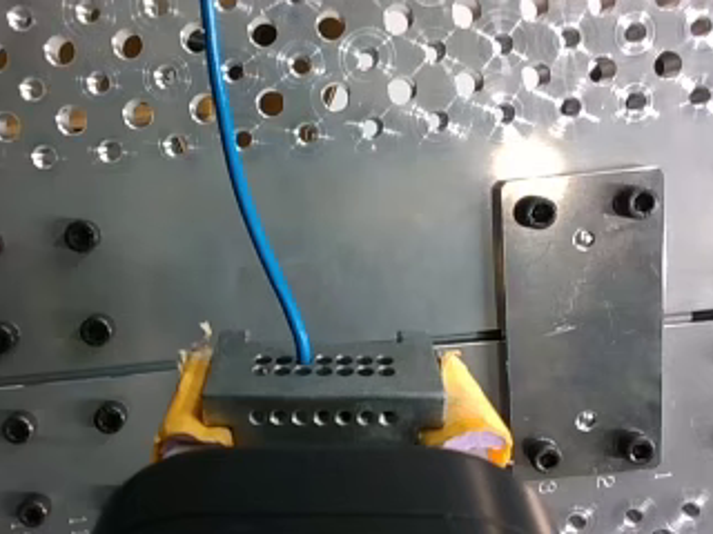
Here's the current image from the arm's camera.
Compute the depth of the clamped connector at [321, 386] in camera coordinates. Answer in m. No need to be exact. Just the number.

0.11

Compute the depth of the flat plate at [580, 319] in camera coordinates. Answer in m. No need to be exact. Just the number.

0.22

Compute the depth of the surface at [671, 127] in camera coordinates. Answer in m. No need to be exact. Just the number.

0.21

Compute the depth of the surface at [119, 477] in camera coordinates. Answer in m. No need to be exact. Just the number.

0.22

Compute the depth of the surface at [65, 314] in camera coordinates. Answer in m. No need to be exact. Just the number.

0.21

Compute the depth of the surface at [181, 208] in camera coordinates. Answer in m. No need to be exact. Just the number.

0.21

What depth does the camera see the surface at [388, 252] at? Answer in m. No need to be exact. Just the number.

0.21

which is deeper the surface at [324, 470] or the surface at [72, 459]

surface at [72, 459]

